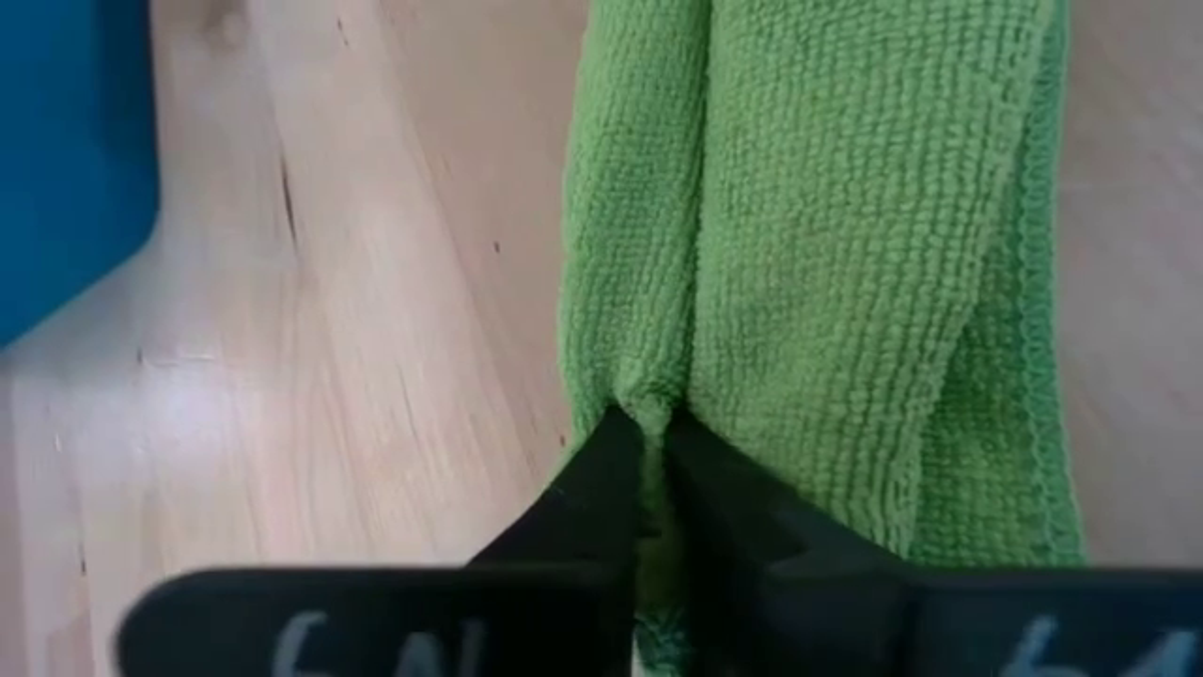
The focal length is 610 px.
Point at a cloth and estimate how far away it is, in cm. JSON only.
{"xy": [848, 264], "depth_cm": 8.3}
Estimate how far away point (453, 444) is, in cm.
12.9
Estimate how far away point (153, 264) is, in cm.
19.4
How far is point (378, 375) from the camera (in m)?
0.141
